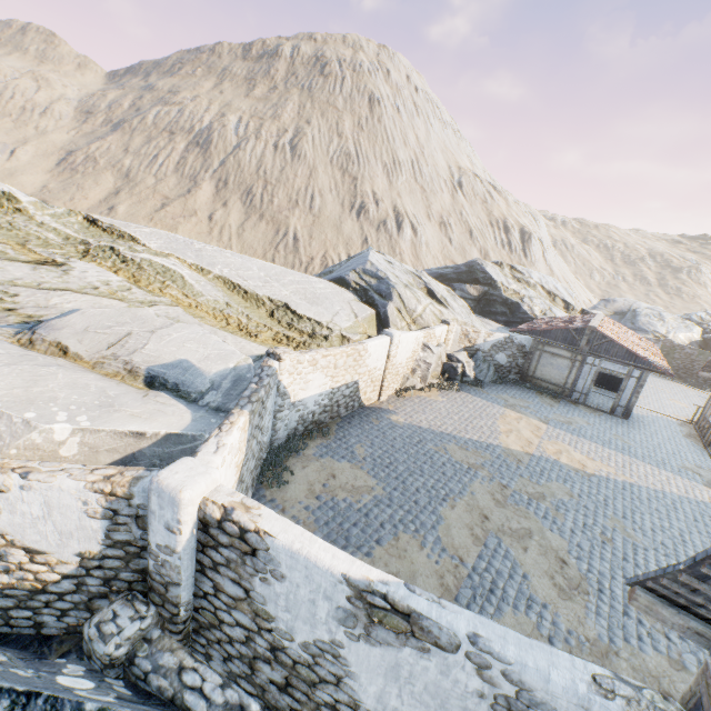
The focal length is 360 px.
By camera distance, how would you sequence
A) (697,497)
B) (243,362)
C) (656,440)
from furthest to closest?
(656,440), (697,497), (243,362)

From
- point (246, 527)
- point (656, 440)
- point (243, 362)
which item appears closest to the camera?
point (246, 527)

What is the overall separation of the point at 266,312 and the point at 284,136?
173ft

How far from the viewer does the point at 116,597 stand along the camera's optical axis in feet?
17.9

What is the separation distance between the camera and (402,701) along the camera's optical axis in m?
4.25

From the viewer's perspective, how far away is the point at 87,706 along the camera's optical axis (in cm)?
351

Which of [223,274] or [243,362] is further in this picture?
[223,274]

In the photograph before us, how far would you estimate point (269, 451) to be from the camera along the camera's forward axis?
10.8 meters

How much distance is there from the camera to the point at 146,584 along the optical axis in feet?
17.7

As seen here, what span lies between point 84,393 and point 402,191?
59.0 metres

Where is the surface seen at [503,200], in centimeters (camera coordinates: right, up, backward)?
(2845, 2973, -6819)

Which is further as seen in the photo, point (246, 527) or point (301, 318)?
point (301, 318)

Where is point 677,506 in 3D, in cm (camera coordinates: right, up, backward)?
(1118, -523, -1236)

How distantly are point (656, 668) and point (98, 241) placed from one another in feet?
62.5

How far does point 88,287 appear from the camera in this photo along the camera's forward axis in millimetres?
10609

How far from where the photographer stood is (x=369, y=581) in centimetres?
419

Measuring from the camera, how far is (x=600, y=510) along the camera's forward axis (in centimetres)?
1132

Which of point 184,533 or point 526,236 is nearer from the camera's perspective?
point 184,533

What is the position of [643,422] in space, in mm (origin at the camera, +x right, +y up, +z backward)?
(16029, -3737, -19766)

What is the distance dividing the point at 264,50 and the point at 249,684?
95620 millimetres

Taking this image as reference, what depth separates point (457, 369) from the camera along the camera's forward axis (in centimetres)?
1989

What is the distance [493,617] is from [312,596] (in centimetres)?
496

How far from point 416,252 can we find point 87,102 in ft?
208
